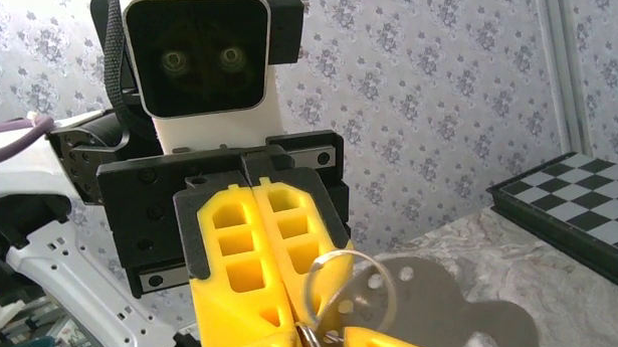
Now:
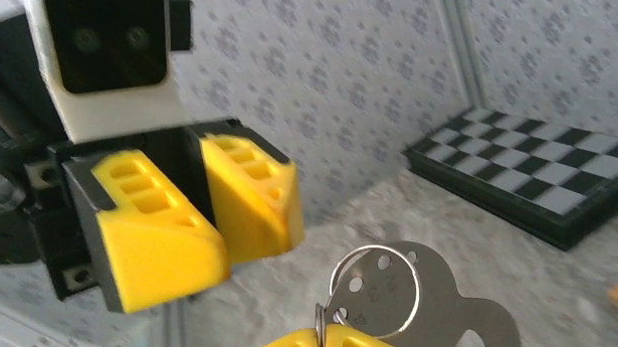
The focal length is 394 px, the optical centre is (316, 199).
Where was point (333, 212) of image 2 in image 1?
[405, 242]
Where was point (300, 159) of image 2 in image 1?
[380, 183]
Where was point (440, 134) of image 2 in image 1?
[532, 176]
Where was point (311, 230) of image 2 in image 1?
[381, 256]
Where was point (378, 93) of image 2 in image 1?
[469, 127]
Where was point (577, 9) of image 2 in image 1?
out of view
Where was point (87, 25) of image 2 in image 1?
moved
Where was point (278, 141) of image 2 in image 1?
[361, 162]
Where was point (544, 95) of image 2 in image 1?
out of view
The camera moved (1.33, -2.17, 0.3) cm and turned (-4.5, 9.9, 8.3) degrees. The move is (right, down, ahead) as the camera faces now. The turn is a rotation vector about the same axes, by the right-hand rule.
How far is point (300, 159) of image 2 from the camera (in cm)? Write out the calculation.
In image 1: (380, 183)
Lens distortion: small
With the camera's turn undone = (380, 183) rotated by (4.5, -9.9, -8.3) degrees = (307, 148)
Shift in y = 148 − 159 = -11 px
Pixels from centre = 148 − 199 = -51 px
Depth = (focal length × move down − pixels from centre × move ahead) ÷ shift = (394 × (-2.17) − (-51) × 0.3) ÷ (-11) = (-854.98 − (-15.3)) ÷ (-11) = -839.68 ÷ (-11) = 76.3 cm
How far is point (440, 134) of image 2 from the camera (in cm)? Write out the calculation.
In image 1: (532, 176)
Lens distortion: small
With the camera's turn undone = (532, 176) rotated by (4.5, -9.9, -8.3) degrees = (445, 123)
Shift in y = 123 − 134 = -11 px
Pixels from centre = 123 − 199 = -76 px
Depth = (focal length × move down − pixels from centre × move ahead) ÷ shift = (394 × (-2.17) − (-76) × 0.3) ÷ (-11) = (-854.98 − (-22.8)) ÷ (-11) = -832.18 ÷ (-11) = 75.7 cm
